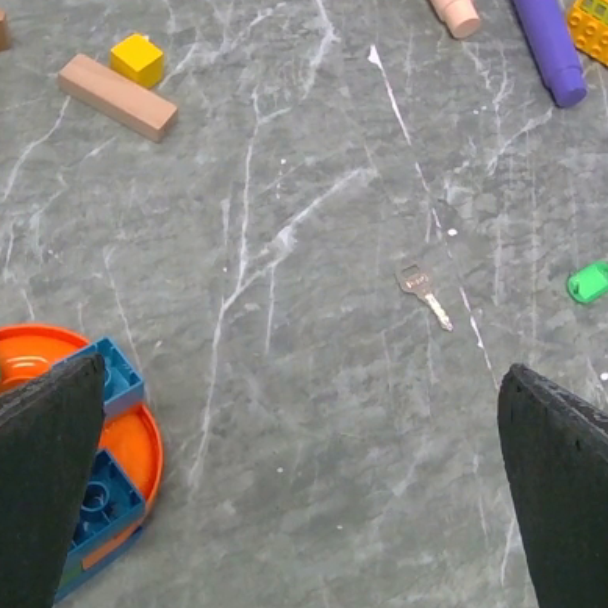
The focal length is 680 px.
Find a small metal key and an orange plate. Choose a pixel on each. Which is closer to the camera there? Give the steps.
Small metal key: pixel (414, 280), depth ≈ 45.0 cm
Orange plate: pixel (28, 347), depth ≈ 34.4 cm
Comparison: 34.4 < 45.0
Closer: orange plate
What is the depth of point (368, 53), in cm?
53.3
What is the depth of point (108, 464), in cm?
29.6
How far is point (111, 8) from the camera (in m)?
0.485
